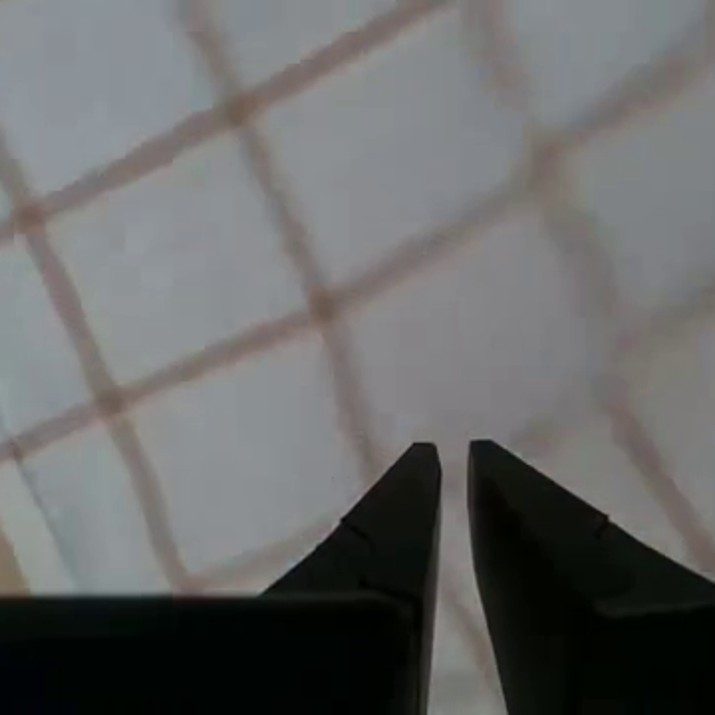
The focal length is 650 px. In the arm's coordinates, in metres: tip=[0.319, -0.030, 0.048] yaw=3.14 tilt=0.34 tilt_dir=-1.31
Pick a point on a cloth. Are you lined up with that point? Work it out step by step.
Cloth: pixel (614, 235)
Going straight down, the gripper lands at: (461, 438)
Offset right in the picture ≈ 0.036 m
Offset up in the picture ≈ 0.048 m
Picture right, in the arm's axes = (cos(yaw), sin(yaw)) = (cos(3.14), sin(3.14)) = (-1.000, 0.002)
Picture up, in the arm's axes = (-sin(yaw), cos(yaw)) = (-0.002, -1.000)
Move = offset right * picture right + offset up * picture up = 0.036 * (-1.000, 0.002) + 0.048 * (-0.002, -1.000) = (-0.036, -0.048) m
Target = tip + move = (0.319, -0.030) + (-0.036, -0.048) = (0.283, -0.078) m
Distance to move = sqrt((-0.036)^2 + (-0.048)^2) = 0.060 m
Lined up (within 0.02 m)? 0.060 >= 0.02, so no
